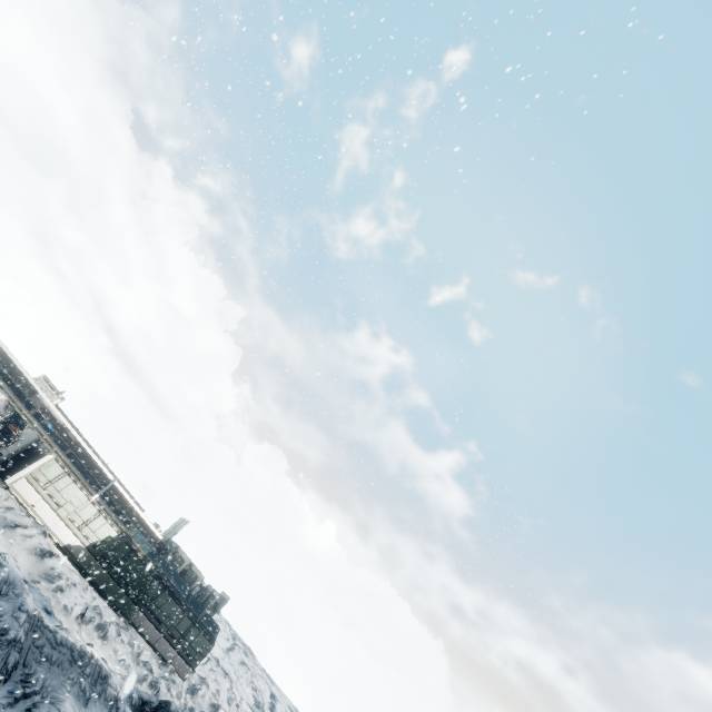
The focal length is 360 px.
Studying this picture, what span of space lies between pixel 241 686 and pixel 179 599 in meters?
21.6

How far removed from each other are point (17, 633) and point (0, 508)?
569 inches

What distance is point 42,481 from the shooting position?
77.4ft

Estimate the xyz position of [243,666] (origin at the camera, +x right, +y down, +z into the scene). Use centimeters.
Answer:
(-1366, 3761, 4306)

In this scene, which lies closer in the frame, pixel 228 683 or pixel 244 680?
pixel 228 683

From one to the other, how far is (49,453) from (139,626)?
44.2 feet

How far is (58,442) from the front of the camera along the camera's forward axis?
3158 cm

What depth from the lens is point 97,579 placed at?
2397 cm

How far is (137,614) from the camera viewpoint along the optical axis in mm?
24719

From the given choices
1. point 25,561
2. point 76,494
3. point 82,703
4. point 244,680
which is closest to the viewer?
point 82,703

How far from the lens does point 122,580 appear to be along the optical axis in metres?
24.7

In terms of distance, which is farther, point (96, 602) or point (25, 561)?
point (96, 602)

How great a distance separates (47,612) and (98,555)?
25.7 ft

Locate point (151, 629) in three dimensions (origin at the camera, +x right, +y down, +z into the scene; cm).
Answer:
(-1432, 1916, 2497)

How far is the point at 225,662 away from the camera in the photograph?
127 feet

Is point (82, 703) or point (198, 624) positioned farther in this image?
point (198, 624)

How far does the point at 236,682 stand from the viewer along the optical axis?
37625 mm

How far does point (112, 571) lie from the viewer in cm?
2453

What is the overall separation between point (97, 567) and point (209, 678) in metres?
16.6

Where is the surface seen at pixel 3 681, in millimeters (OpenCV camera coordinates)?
(-9504, 8784, 9609)

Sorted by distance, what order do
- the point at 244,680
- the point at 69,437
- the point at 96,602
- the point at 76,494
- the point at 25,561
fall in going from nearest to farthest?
the point at 25,561, the point at 96,602, the point at 76,494, the point at 69,437, the point at 244,680

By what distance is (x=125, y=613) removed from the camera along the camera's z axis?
24359 millimetres

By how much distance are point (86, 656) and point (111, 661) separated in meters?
10.9
